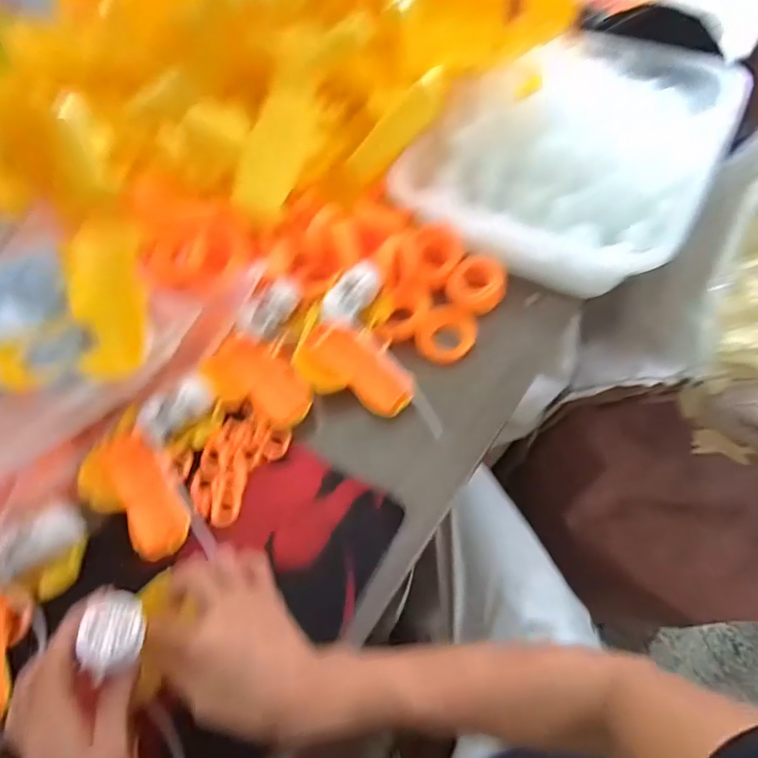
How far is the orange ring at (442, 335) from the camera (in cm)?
50.8
